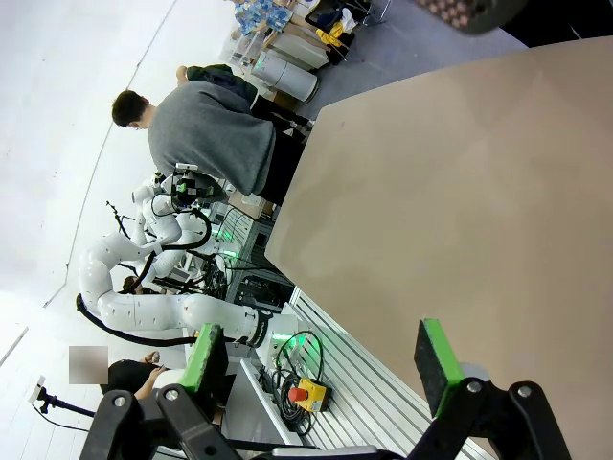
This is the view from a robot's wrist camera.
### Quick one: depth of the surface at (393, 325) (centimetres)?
57.1cm

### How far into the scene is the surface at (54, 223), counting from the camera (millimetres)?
3675mm

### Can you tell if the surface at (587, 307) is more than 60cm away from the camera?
no

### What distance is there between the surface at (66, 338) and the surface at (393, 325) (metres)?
4.228m

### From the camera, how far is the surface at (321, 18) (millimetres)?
3384mm

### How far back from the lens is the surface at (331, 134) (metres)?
1.076m

